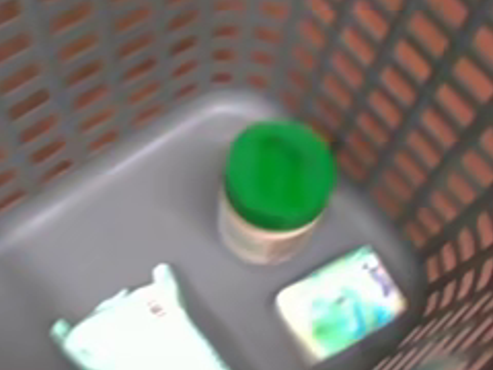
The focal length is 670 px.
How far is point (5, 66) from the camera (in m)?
0.341
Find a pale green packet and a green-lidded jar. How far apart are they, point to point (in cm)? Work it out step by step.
Pale green packet: pixel (155, 368), depth ≈ 40.2 cm
Green-lidded jar: pixel (278, 183), depth ≈ 39.5 cm
Gap in the image plane ≈ 13.3 cm
Depth gap = 40.2 - 39.5 = 0.7 cm
Straight-line distance = √(gap in the image plane² + depth gap²) = √(13.3² + 0.7²) = 13.3 cm
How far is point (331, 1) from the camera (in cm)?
39.7
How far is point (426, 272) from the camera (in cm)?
46.4
